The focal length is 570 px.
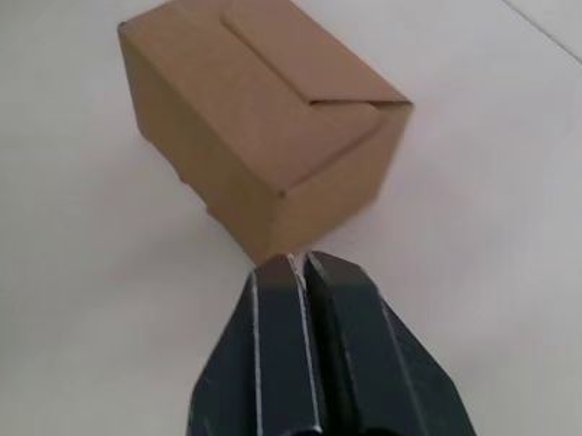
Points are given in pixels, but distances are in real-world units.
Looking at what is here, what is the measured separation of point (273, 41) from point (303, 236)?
7.4cm

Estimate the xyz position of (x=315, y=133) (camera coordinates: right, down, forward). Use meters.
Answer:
(0.008, -0.028, 0.190)

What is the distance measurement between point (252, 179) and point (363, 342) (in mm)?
124

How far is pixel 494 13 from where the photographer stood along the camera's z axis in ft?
1.03

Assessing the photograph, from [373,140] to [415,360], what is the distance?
136 mm

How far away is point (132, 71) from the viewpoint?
0.22 meters

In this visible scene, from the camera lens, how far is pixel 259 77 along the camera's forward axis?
7.96 inches

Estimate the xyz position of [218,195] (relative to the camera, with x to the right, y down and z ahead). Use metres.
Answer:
(-0.028, -0.008, 0.218)

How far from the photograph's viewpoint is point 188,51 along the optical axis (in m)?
0.21

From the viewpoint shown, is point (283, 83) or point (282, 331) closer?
point (282, 331)

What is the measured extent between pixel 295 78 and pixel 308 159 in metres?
0.04

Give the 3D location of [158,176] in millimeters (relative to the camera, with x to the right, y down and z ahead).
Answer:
(-58, -18, 247)

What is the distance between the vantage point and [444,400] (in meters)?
0.06

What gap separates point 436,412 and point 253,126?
0.14m

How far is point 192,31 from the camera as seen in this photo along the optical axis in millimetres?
211

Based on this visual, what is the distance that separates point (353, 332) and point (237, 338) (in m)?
0.01

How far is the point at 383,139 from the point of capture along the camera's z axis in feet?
0.66

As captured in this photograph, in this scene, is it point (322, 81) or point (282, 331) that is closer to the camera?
point (282, 331)

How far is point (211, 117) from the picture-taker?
192 millimetres

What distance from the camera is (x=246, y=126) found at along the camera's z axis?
0.625 ft
